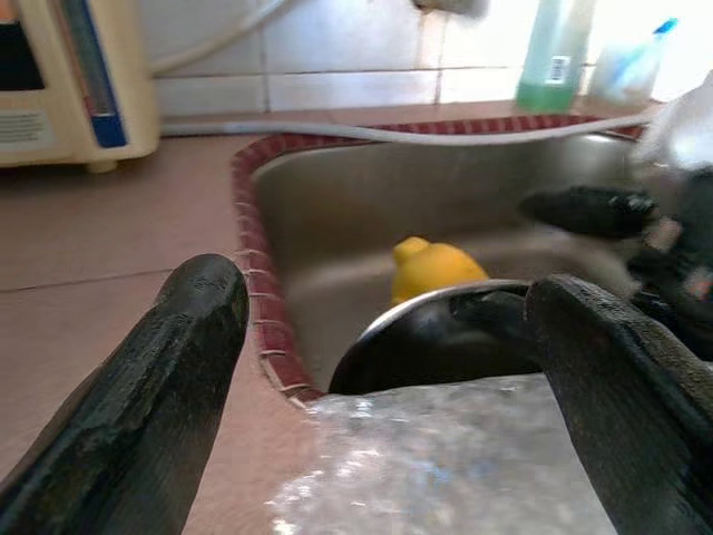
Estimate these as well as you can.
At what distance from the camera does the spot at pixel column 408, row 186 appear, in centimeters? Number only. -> 45.0
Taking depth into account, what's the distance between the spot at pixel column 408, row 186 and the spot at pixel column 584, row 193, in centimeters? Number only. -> 21.2
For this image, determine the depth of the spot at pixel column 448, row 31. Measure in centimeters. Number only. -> 47.6
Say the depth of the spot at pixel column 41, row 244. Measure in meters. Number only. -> 0.243
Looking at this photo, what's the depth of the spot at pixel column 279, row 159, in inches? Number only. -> 15.1
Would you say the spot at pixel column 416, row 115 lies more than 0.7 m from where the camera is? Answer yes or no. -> No.
